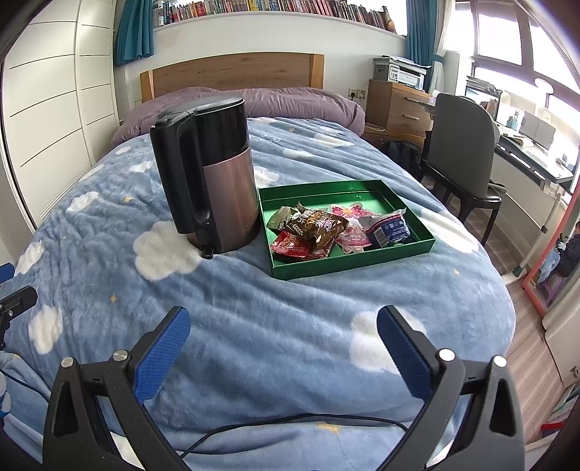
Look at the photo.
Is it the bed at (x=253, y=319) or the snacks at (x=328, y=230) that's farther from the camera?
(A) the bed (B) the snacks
B
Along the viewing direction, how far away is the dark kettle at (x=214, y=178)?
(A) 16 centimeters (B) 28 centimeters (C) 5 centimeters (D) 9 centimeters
B
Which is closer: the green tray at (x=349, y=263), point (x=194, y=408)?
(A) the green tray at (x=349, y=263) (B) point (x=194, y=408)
B
